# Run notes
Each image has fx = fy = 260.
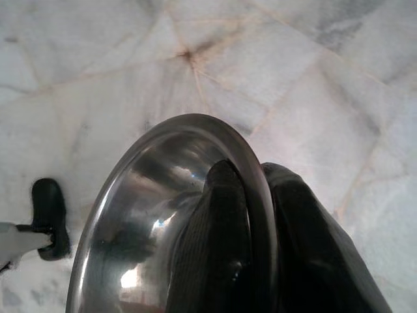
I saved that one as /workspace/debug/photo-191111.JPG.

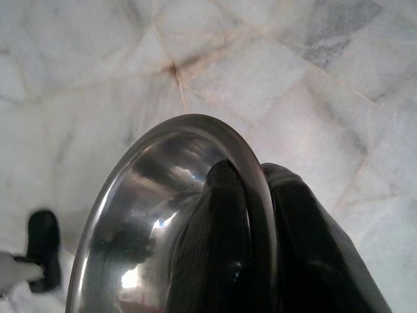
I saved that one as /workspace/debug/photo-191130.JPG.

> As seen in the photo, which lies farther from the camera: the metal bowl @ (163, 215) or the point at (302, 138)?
The point at (302, 138) is the more distant one.
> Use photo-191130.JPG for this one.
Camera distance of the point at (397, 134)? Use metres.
Close to 0.688 meters.
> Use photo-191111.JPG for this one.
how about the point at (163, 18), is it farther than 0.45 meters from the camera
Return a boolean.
true
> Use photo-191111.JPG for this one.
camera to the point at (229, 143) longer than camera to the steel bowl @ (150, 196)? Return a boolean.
false
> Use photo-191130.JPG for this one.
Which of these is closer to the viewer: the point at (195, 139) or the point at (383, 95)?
Should be the point at (195, 139).
